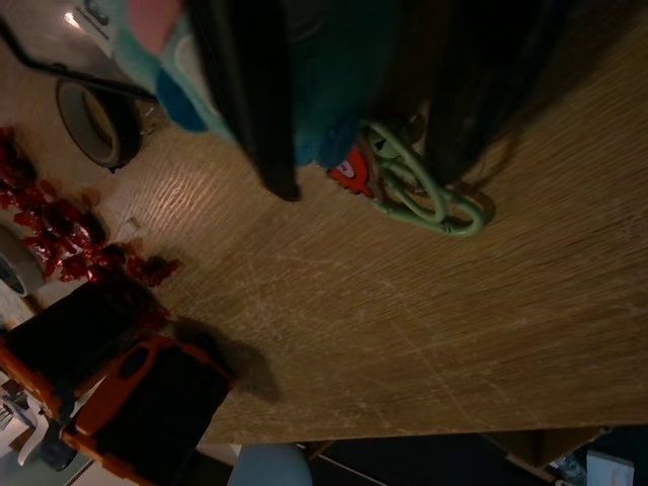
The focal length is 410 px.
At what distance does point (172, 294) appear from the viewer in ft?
0.990

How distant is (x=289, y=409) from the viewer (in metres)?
0.314

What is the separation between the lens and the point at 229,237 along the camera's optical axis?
0.221m

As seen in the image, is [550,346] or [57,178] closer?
[550,346]

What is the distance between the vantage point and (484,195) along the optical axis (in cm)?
12.7

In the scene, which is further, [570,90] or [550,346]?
[550,346]

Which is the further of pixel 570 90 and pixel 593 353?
pixel 593 353

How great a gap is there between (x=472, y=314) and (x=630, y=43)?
3.97 inches

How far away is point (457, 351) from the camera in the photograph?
0.177 meters

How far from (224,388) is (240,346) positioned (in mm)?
65

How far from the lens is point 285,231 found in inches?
7.58

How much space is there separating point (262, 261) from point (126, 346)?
213 millimetres

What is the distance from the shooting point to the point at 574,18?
9.2 cm

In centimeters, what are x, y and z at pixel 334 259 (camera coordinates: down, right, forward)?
(1.0, 0.5, 18.5)

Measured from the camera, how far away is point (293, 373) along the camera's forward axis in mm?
278

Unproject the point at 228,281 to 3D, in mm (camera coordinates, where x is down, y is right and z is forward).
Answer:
(27, -59, 251)

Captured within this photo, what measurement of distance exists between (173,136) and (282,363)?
0.165m

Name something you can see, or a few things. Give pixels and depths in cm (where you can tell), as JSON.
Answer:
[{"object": "green carabiner", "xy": [430, 198]}, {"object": "teal plush keychain", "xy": [334, 101]}, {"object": "tape roll", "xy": [97, 123], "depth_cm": 20.7}, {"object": "small red tag", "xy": [350, 169]}]
